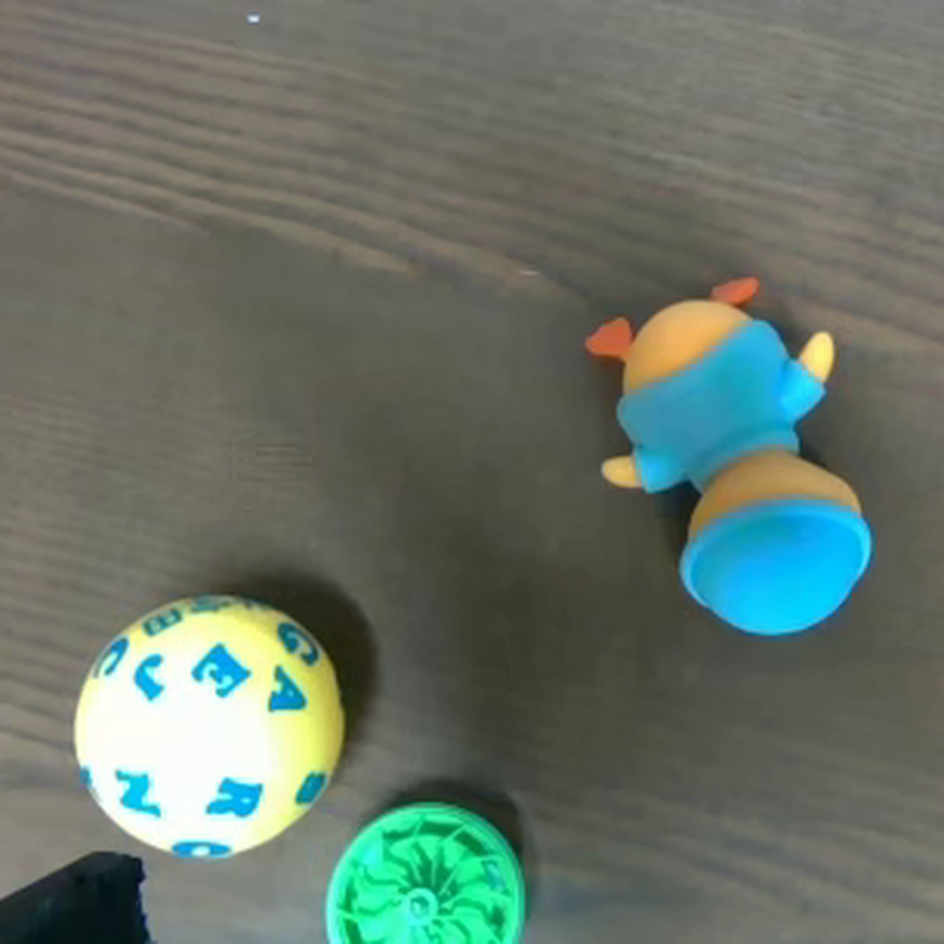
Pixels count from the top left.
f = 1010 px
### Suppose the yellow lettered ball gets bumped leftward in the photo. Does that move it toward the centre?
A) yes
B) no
B)

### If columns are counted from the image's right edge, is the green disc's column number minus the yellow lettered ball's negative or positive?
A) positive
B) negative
B)

